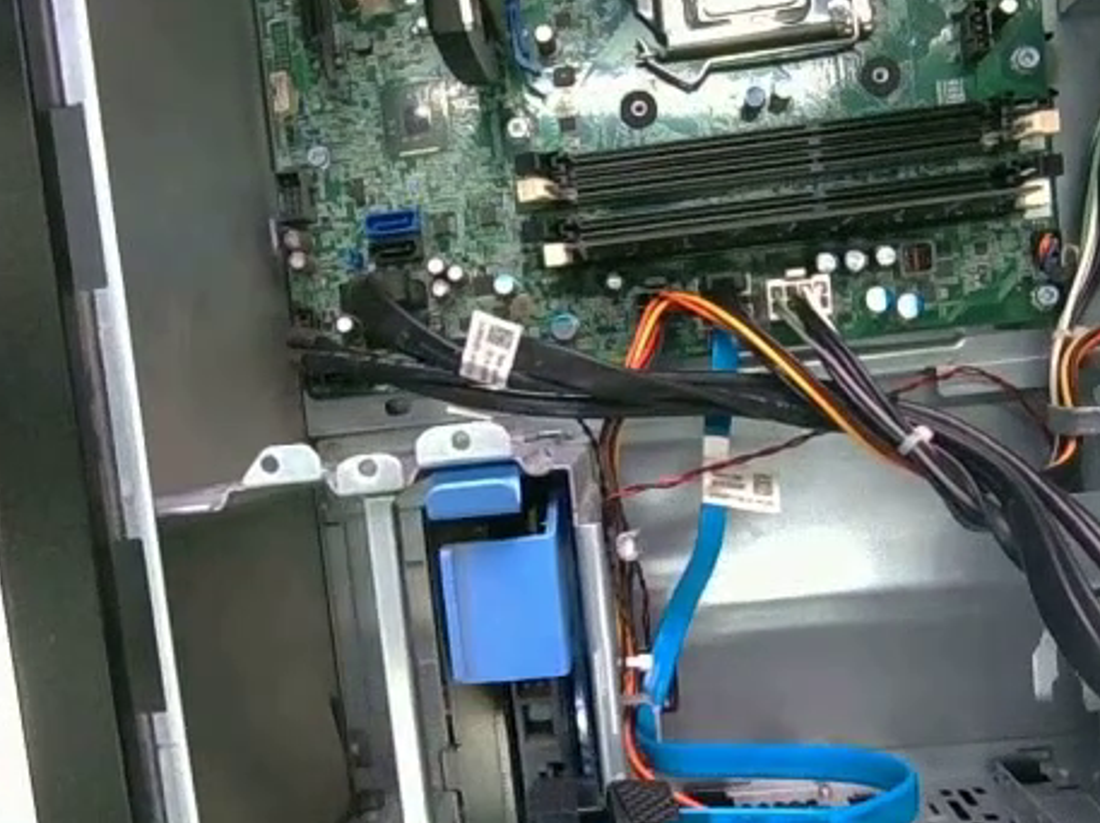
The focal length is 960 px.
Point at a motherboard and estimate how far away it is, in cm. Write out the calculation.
Location: (569, 95)
Edges: (270, 113), (1055, 113)
Apparent span = 1055 - 270 = 785 px
True span ≈ 24.1 cm
Distance from the camera = focal length * true span / apparent span = 960 * 24.1 / 785 = 29.5 cm
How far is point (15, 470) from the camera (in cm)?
16.4
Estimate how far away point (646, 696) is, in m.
0.250
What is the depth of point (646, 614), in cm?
29.5
